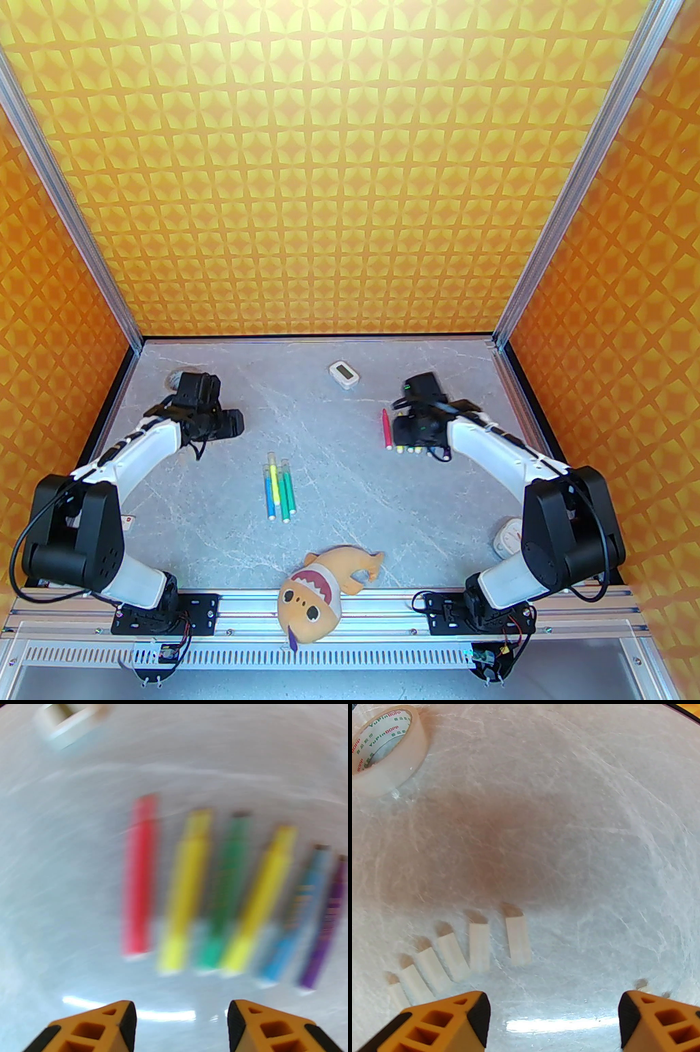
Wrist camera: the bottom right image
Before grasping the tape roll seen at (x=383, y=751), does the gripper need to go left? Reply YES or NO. YES
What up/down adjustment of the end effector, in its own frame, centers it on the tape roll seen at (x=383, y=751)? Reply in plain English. 14.4 centimetres up in the tool frame.
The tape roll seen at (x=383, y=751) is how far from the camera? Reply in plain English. Its depth is about 15.9 centimetres.
